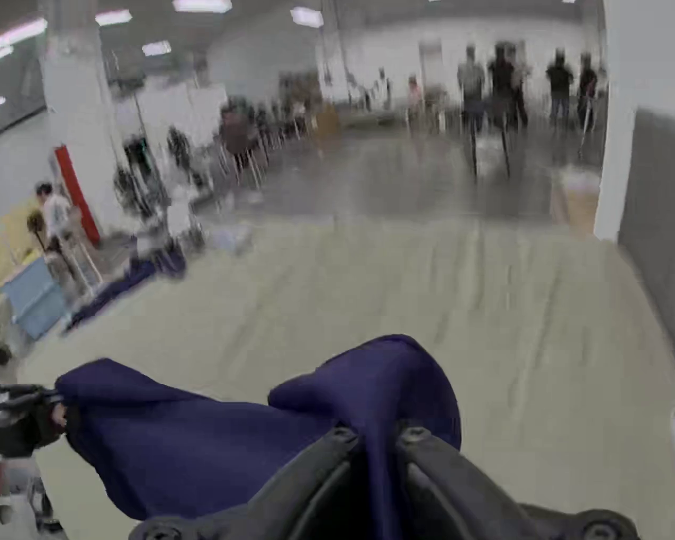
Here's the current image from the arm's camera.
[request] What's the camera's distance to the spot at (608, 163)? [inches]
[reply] Depth: 32.3 in.
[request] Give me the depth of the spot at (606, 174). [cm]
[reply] Somewhere near 86.7 cm.
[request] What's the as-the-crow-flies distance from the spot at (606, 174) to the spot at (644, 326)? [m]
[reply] Just about 0.826 m.
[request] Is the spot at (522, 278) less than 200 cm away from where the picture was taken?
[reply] Yes
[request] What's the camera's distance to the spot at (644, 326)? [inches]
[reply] It's roughly 16.4 in from the lens.
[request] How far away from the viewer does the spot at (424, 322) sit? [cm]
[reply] Approximately 66.1 cm.
